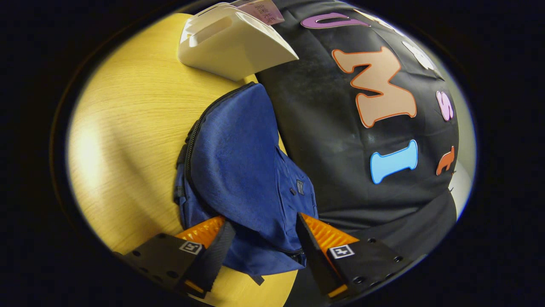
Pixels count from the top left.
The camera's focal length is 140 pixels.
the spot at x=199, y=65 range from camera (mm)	180
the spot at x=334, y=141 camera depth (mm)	513
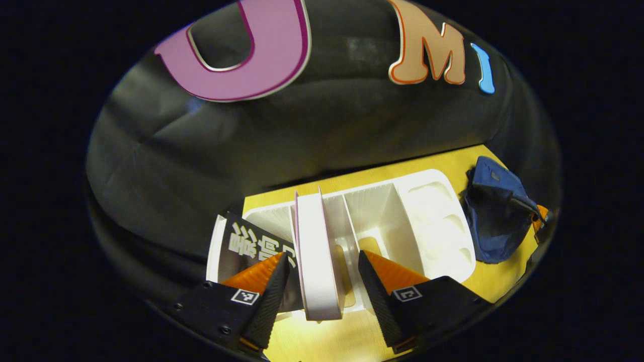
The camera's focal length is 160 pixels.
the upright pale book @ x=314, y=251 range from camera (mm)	124
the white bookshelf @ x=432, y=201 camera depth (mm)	212
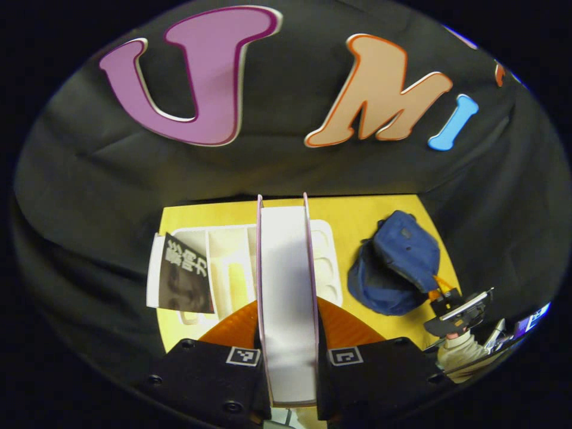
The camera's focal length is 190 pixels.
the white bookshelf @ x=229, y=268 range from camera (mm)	502
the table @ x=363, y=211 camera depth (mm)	695
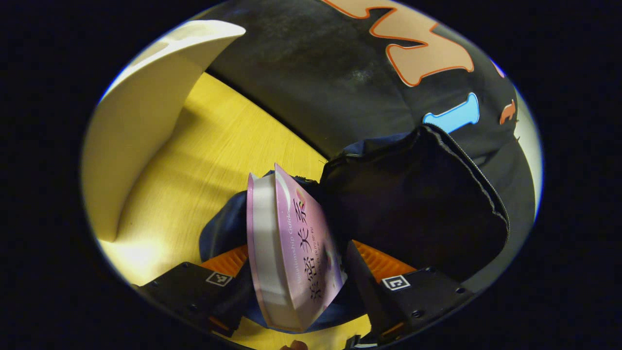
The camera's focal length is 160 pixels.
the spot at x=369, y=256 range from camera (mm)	105
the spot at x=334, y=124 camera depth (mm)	385
